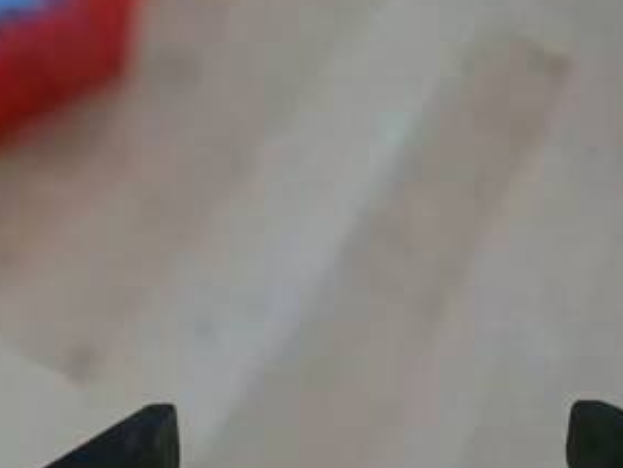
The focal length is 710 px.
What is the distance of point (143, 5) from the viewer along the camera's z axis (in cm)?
34.4

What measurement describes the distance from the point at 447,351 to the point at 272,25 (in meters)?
0.179

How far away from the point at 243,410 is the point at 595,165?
0.191 metres

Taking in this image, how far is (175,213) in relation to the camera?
281mm

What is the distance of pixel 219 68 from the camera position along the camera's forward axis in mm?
327

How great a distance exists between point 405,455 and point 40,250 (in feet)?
0.502

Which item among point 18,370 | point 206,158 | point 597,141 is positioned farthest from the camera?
point 597,141

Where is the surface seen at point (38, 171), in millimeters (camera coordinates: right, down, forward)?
(-109, -24, 285)

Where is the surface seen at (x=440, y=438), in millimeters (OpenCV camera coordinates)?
(44, 71, 239)

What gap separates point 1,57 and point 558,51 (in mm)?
253

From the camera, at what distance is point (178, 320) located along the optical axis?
254mm

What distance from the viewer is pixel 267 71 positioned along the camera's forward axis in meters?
0.329

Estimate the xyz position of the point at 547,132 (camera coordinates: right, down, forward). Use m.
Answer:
(0.106, -0.045, 0.326)

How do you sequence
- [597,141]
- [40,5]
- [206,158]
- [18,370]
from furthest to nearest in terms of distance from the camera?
[597,141]
[206,158]
[40,5]
[18,370]

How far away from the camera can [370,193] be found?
11.63 inches

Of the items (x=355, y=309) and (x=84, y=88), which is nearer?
(x=355, y=309)

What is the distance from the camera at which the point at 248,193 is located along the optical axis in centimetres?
28.9

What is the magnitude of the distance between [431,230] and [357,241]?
0.031 m

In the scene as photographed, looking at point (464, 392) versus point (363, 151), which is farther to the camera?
point (363, 151)

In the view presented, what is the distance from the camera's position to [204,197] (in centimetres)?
28.6

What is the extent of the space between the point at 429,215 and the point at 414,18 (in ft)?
0.386

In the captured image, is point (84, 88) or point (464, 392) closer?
point (464, 392)

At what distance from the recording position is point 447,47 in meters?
0.349
